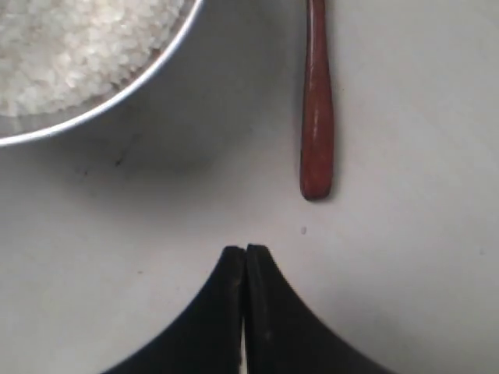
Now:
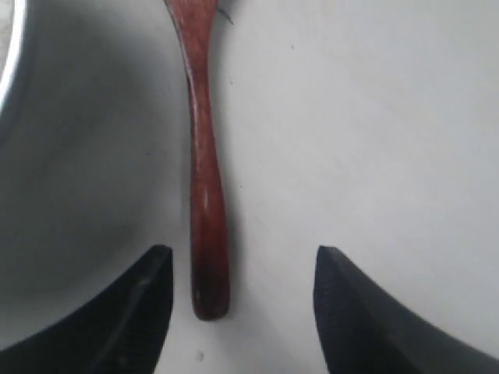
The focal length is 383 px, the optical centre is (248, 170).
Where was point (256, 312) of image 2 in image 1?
[351, 200]
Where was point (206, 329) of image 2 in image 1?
[310, 210]
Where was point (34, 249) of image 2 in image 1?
[180, 133]
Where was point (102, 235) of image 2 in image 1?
[230, 125]
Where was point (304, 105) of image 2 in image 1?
[406, 14]
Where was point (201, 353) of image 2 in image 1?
[304, 228]
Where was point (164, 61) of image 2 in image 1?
out of view
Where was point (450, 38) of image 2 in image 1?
out of view
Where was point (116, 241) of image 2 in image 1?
[240, 131]
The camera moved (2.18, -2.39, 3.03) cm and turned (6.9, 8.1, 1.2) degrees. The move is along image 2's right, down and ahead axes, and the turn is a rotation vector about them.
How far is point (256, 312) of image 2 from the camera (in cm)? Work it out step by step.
In image 1: (351, 200)
Lens distortion: small
Corrected for the turn = (351, 200) rotated by (-6.9, -8.1, -1.2) degrees = (297, 244)
Shift in y = 244 - 312 = -68 px
Pixels from centre = 244 - 170 = 74 px
Depth = (focal length × move down - pixels from centre × move ahead) / shift = (383 × (-2.39) - 74 × 3.03) / (-68) = (-915.37 - 224.22) / (-68) = -1139.59 / (-68) = 16.8 cm
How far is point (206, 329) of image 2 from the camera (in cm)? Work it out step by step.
In image 1: (310, 210)
Lens distortion: small
Corrected for the turn = (310, 210) rotated by (-6.9, -8.1, -1.2) degrees = (257, 256)
Shift in y = 256 - 329 = -73 px
Pixels from centre = 256 - 170 = 86 px
Depth = (focal length × move down - pixels from centre × move ahead) / shift = (383 × (-2.39) - 86 × 3.03) / (-73) = (-915.37 - 260.58) / (-73) = -1175.95 / (-73) = 16.1 cm
